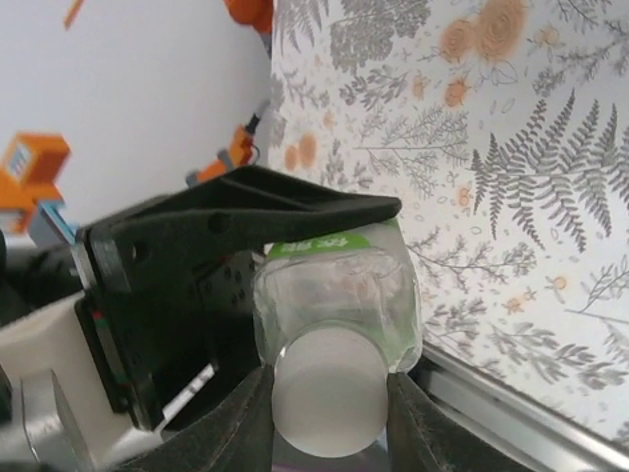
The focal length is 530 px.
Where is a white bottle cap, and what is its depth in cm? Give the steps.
Position in the image: (329, 402)
Opposite edges: (329, 327), (329, 458)
Apparent span = 458 - 327 = 131 px
Real span ≈ 3.6 cm
Distance = focal length × real span / apparent span = 530 × 3.6 / 131 = 14.6 cm
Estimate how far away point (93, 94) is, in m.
0.619
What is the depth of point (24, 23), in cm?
56.3
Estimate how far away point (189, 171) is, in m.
0.710
